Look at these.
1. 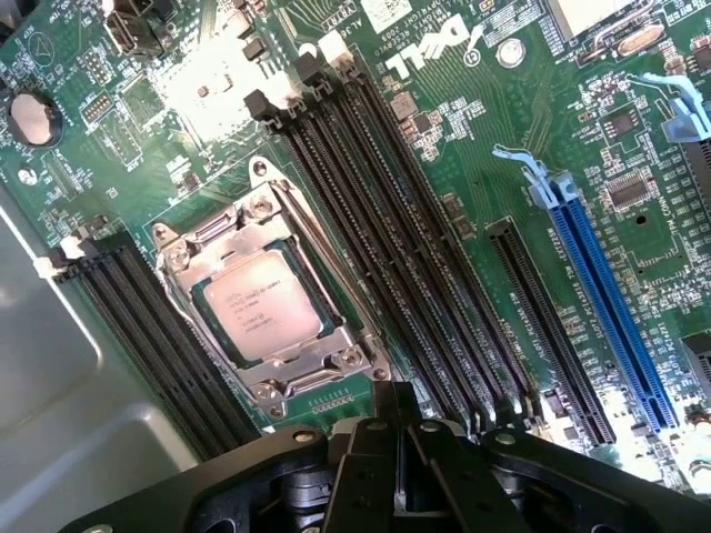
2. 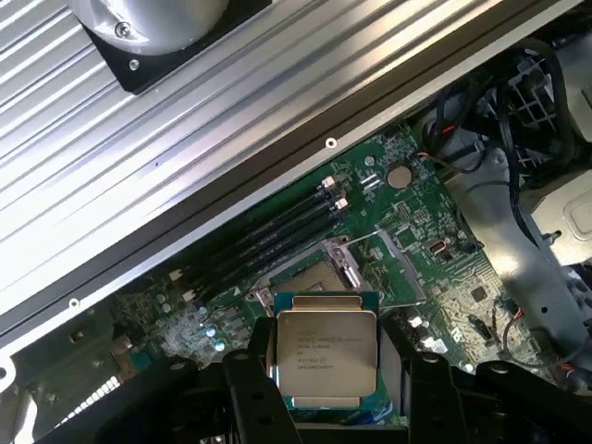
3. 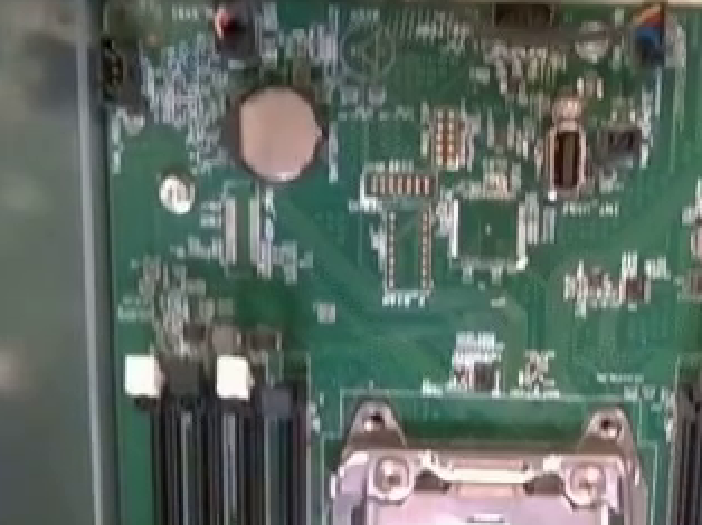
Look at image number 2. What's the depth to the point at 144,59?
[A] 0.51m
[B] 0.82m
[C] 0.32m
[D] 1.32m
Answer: [C] 0.32m
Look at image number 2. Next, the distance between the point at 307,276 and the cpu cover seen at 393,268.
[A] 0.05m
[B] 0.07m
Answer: [B] 0.07m
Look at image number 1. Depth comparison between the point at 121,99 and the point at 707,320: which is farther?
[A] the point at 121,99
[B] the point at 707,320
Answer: [A] the point at 121,99
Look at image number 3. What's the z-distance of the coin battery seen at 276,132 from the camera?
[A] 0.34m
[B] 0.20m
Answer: [B] 0.20m
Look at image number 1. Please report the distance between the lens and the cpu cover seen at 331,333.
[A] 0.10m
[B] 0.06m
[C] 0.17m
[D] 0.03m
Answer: [C] 0.17m
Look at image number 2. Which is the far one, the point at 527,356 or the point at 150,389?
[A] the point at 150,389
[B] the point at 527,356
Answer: [B] the point at 527,356
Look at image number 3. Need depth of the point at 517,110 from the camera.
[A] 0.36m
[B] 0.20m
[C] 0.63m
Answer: [B] 0.20m
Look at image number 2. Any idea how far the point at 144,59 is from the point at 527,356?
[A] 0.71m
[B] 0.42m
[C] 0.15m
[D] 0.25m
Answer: [B] 0.42m
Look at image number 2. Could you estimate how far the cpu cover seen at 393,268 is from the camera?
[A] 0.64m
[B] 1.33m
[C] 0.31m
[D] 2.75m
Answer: [C] 0.31m
